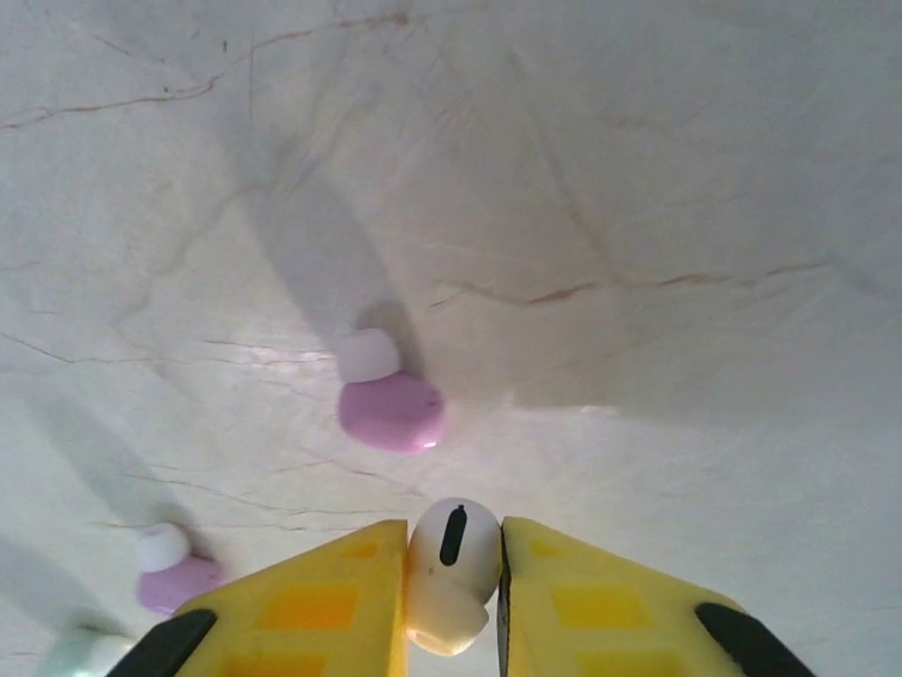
Q: If the photo were mistakenly rotated 180 degrees and then flipped left-to-right, which side of centre would the lilac earbud seen at (176, 577) be on, right or left?
A: left
Q: Taking min over x of the image's centre point and the lilac earbud seen at (176, 577), which would be picked, the object or the centre?
A: the object
